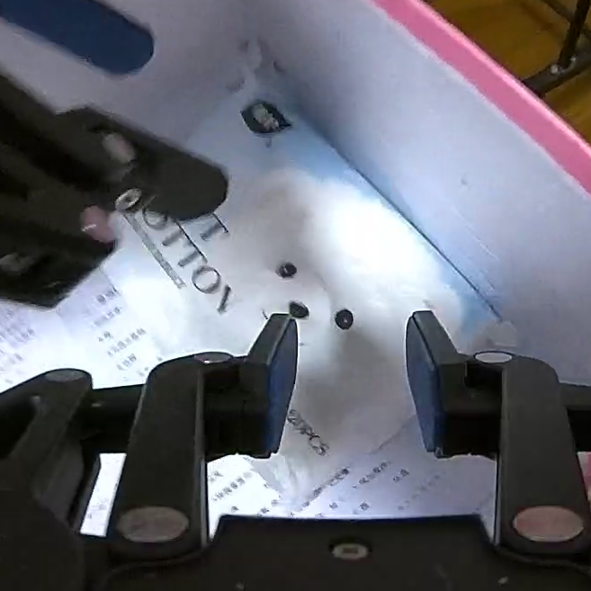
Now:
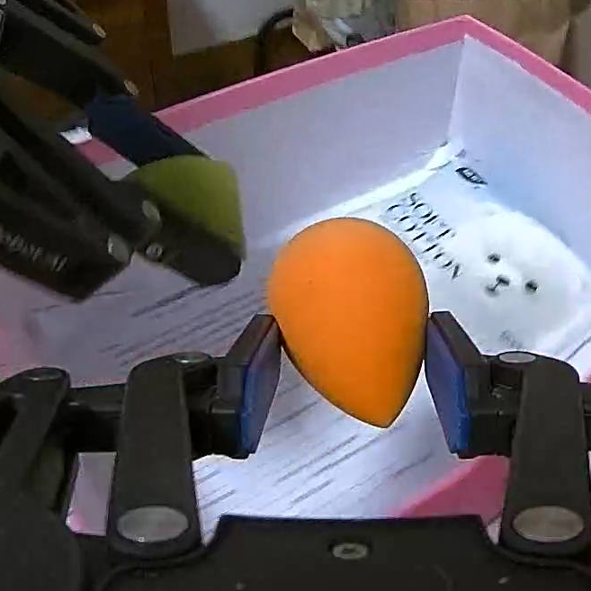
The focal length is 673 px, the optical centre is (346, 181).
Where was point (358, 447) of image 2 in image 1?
hidden
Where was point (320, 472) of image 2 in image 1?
out of view
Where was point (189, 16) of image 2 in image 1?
out of view
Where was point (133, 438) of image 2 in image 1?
on the gripper
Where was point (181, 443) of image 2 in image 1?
on the gripper
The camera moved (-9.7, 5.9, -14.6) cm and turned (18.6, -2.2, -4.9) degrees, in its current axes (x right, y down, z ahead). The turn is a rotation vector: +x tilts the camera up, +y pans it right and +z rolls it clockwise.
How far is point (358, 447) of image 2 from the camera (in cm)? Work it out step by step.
Match in image 1: hidden, so can't triangulate
Depth ≈ 29.1 cm
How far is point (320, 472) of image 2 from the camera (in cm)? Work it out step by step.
Match in image 1: out of view, so can't triangulate
Depth ≈ 28.0 cm
